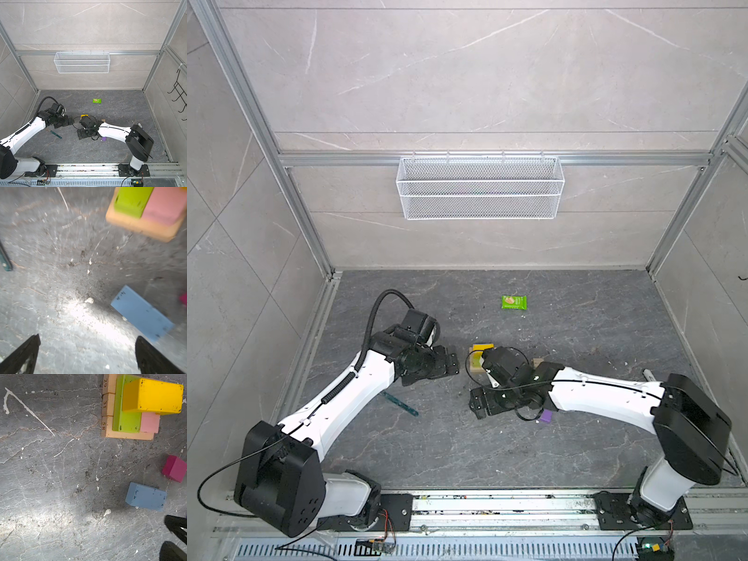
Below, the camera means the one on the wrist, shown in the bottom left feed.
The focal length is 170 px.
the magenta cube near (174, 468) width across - 0.034 m
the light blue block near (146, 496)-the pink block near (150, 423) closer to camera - the pink block
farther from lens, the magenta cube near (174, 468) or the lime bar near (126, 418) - the magenta cube
